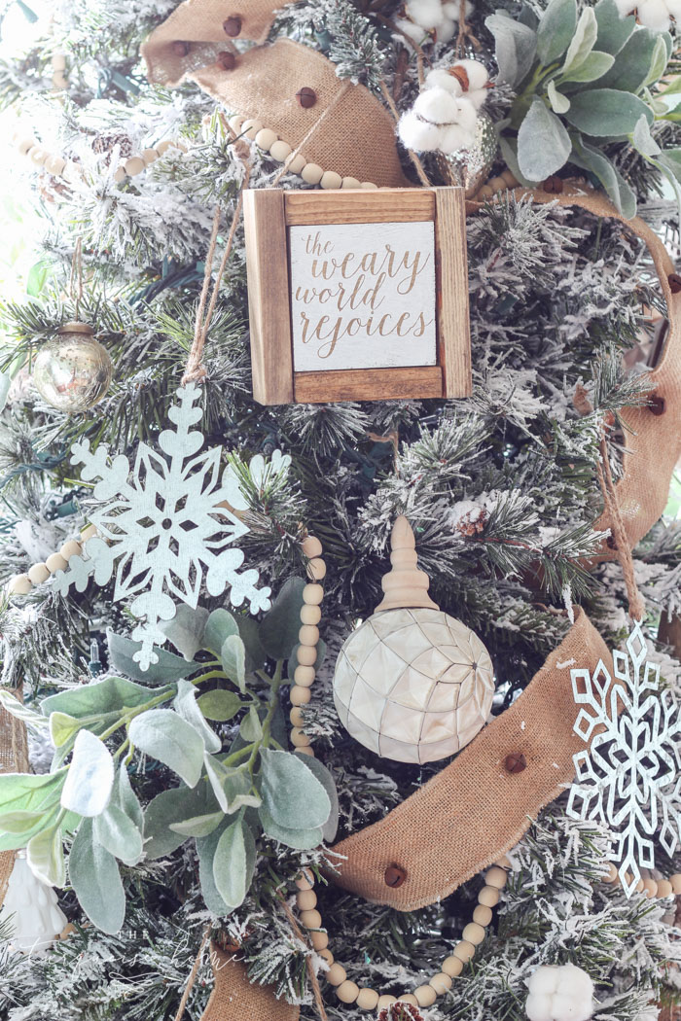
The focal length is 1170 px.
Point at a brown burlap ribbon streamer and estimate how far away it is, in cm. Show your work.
Location: (274, 98)
Opposite edges: (157, 28), (408, 182)
Apparent size = sqrt((408 - 157)**2 + (182 - 28)**2) = 294 px
Real size ~ 19.7 cm
Distance from the camera = focal length * real size / apparent size = 1170 * 19.7 / 294 = 78.4 cm
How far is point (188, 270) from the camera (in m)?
0.83
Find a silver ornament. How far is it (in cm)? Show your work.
Location: (73, 369)
Opposite edges: (65, 410), (80, 323)
Apparent size = sqrt((80 - 65)**2 + (410 - 323)**2) = 88 px
Real size ~ 5.6 cm
Distance from the camera = focal length * real size / apparent size = 1170 * 5.6 / 88 = 74.5 cm
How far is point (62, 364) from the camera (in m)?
0.73
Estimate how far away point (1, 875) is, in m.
0.74
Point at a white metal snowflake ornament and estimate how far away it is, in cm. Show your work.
Location: (163, 528)
Opposite edges: (156, 660), (180, 387)
Apparent size = sqrt((180 - 156)**2 + (660 - 387)**2) = 274 px
Real size ~ 16.8 cm
Distance from the camera = focal length * real size / apparent size = 1170 * 16.8 / 274 = 71.7 cm
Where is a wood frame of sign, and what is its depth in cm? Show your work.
Location: (279, 297)
Opposite edges: (248, 271), (467, 317)
Apparent size = sqrt((467 - 248)**2 + (317 - 271)**2) = 224 px
Real size ~ 13.9 cm
Distance from the camera = focal length * real size / apparent size = 1170 * 13.9 / 224 = 72.6 cm
